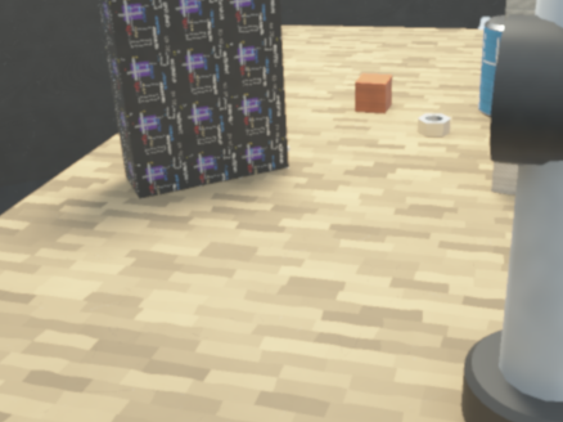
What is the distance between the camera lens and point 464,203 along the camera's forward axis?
0.655 meters

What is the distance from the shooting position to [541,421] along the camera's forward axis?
35.6 centimetres

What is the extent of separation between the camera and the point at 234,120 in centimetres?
70.7

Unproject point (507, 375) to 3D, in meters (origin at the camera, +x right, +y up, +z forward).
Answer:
(0.120, -0.087, 0.381)

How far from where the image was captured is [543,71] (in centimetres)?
29.7

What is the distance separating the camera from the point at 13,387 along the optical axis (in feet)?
1.501

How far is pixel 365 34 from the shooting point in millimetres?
1287

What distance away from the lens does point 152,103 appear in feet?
2.193

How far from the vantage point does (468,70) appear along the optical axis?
104.8cm

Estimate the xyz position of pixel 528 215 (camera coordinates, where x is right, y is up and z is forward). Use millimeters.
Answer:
(116, -2, 337)

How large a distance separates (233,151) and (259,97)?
5.9 cm

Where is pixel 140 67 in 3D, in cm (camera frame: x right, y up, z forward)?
(-12.6, 12.8, 65.1)

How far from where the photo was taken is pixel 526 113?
30.2 centimetres
